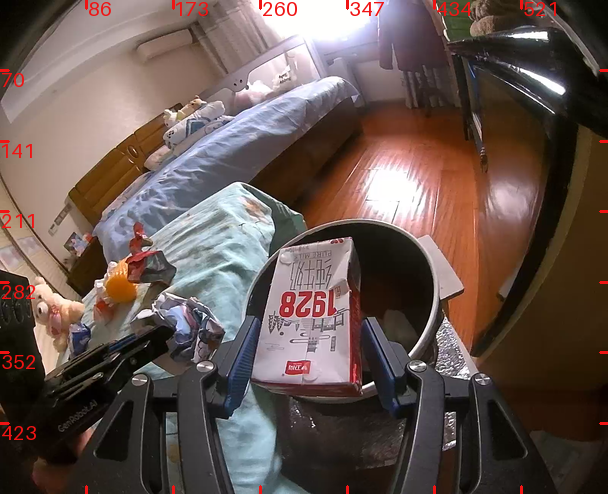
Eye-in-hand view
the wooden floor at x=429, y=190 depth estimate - 921 mm
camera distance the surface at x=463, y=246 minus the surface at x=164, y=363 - 536 mm
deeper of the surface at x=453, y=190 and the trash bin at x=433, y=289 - The surface at x=453, y=190
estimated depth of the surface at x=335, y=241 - 133 mm
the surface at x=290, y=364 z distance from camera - 96 mm
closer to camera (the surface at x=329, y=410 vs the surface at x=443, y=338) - The surface at x=329, y=410
